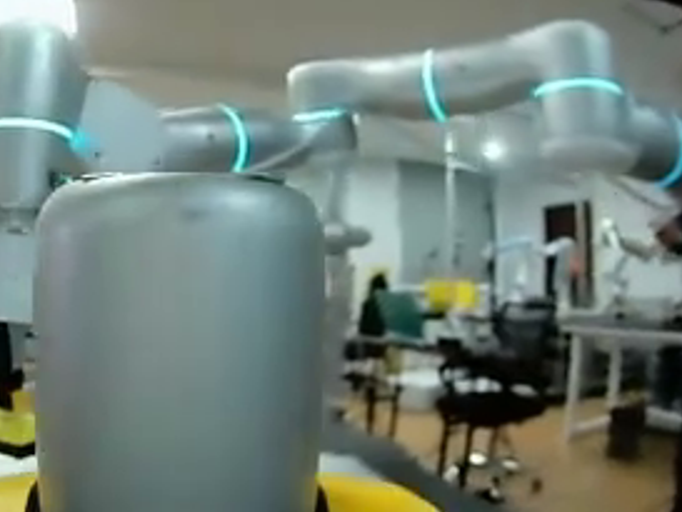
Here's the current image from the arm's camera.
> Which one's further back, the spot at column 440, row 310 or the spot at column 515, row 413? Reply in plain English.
Comparing the spot at column 515, row 413 and the spot at column 440, row 310, the more distant object is the spot at column 440, row 310.
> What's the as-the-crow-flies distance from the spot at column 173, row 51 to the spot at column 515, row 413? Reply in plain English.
The distance of the spot at column 173, row 51 from the spot at column 515, row 413 is about 314 centimetres.
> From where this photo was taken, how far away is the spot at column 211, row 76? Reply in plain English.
The spot at column 211, row 76 has a depth from the camera of 389 centimetres.
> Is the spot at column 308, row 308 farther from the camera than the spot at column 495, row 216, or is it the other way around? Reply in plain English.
Of the spot at column 308, row 308 and the spot at column 495, row 216, the one sitting further away is the spot at column 495, row 216.
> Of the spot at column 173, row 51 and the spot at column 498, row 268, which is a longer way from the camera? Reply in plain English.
When the spot at column 173, row 51 and the spot at column 498, row 268 are compared by camera distance, the farther is the spot at column 498, row 268.
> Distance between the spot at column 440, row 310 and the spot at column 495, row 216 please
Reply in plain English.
Measured in 3D, the distance from the spot at column 440, row 310 to the spot at column 495, row 216 is 119 centimetres.
